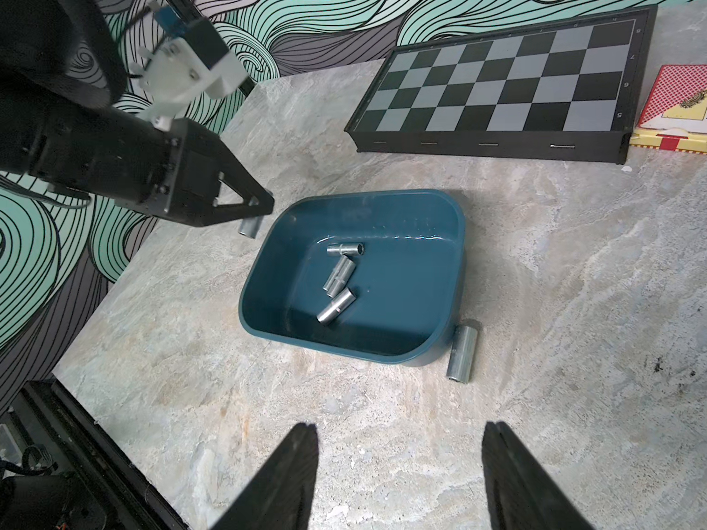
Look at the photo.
What's the camera depth reading for the surface at [34, 172]? Use a full sentence.
The depth of the surface at [34, 172] is 20.5 cm.

i need the depth for the surface at [52, 508]
Use a full sentence.
The z-distance from the camera to the surface at [52, 508] is 41.9 cm.

How far does the surface at [186, 458] lie from the point of view of this shot? Use a full sentence.
The camera's distance to the surface at [186, 458] comes out to 39.0 cm.

